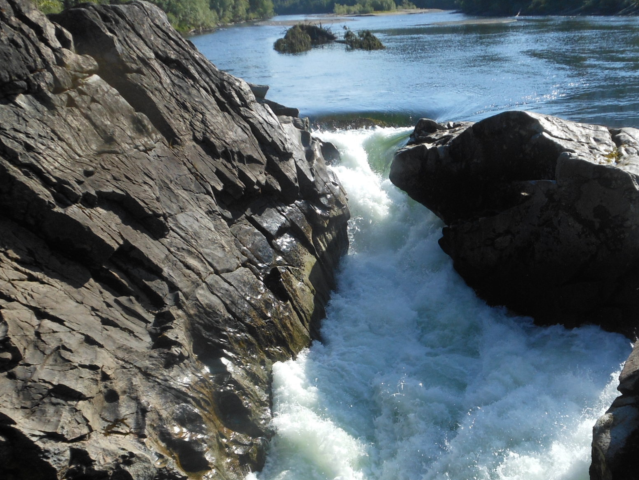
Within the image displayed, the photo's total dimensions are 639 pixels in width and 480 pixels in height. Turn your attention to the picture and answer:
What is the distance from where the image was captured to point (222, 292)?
36.1 feet

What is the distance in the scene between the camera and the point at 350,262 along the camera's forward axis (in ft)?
51.6

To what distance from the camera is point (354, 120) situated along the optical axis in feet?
79.4

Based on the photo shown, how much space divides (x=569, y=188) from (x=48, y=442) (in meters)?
10.7

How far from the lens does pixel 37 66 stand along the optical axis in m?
10.4

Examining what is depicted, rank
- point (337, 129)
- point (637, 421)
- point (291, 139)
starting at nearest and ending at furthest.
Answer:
point (637, 421)
point (291, 139)
point (337, 129)

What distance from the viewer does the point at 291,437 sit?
33.1ft

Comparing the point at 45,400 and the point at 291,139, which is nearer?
the point at 45,400

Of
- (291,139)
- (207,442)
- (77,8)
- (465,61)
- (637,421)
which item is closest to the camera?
(637,421)

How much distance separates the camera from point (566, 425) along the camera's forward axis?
9418 millimetres

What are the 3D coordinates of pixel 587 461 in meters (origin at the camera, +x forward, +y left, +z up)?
(8.25, -3.94, -3.26)

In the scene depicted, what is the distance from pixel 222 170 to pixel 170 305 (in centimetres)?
375

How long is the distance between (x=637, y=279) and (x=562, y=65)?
25.8 m

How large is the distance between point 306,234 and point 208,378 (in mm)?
5125

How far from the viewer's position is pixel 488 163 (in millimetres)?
14413

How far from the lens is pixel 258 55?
53146 millimetres

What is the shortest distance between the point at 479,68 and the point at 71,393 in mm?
33602

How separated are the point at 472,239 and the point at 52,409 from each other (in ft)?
31.8

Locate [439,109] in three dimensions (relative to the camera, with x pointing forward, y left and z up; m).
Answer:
(26.00, -5.21, 5.63)

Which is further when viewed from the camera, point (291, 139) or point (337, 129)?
point (337, 129)

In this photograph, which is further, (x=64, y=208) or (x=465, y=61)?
(x=465, y=61)

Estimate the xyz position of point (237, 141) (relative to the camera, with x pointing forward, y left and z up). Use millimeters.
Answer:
(13693, 1729, 2124)

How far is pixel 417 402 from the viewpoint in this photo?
10.8 metres
